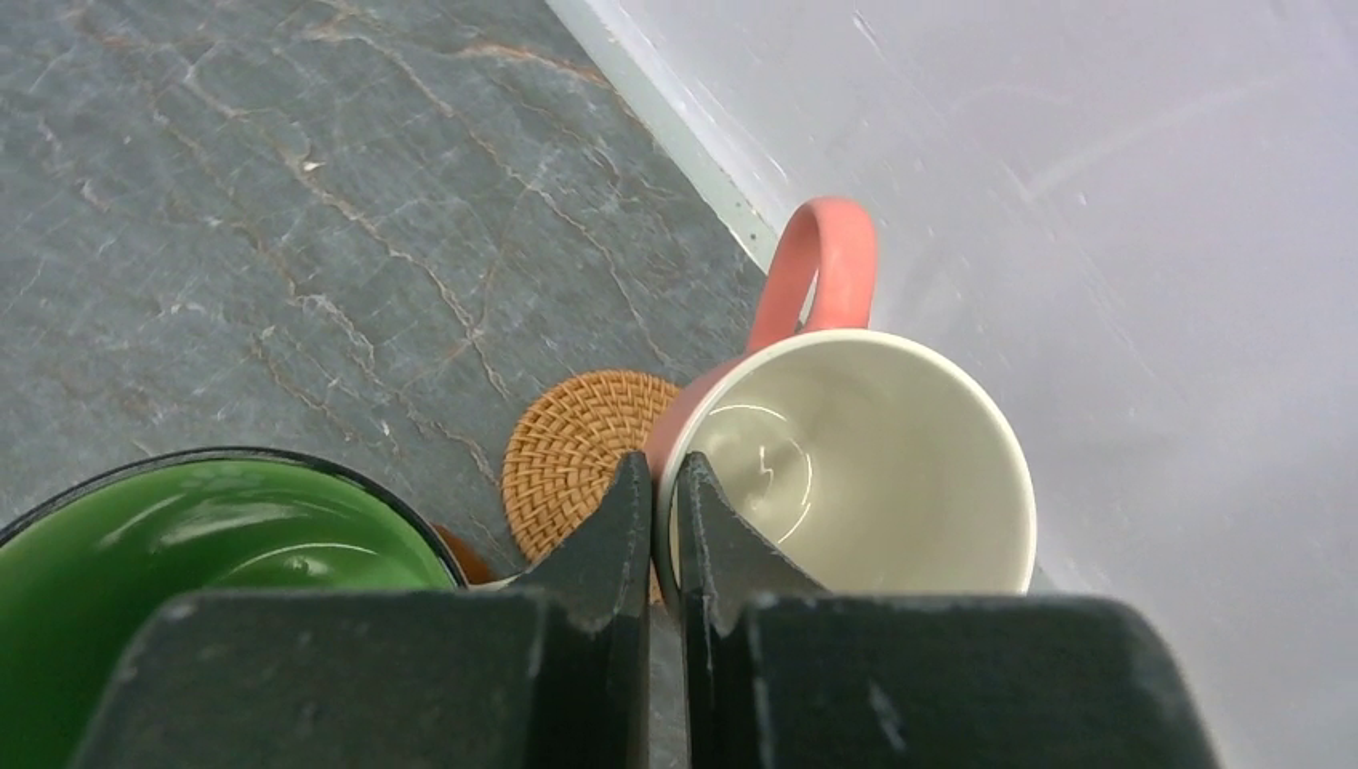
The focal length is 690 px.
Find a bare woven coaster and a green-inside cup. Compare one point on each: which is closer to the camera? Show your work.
Bare woven coaster: pixel (586, 423), depth ≈ 28.7 cm
Green-inside cup: pixel (200, 519), depth ≈ 15.9 cm
Depths: 15.9 < 28.7
Closer to the camera: green-inside cup
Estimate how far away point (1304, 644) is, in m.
0.27
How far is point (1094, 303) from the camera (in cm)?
26.3
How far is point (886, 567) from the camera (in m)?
0.17
